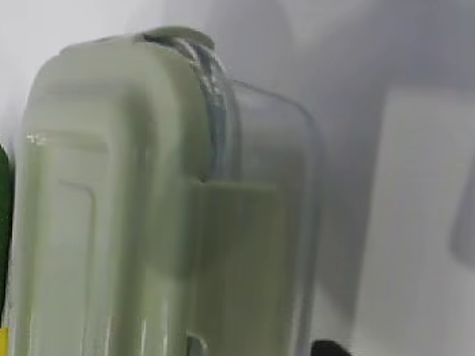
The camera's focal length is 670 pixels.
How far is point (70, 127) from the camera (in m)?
0.175
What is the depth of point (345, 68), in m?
0.172
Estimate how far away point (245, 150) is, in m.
0.143
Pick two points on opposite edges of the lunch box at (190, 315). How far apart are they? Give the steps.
Physical span ~ 9.6 cm
Edge pixels: (5, 306), (307, 322)
Span in pixels = sqrt((307 - 5)**2 + (322 - 306)**2) = 302 px
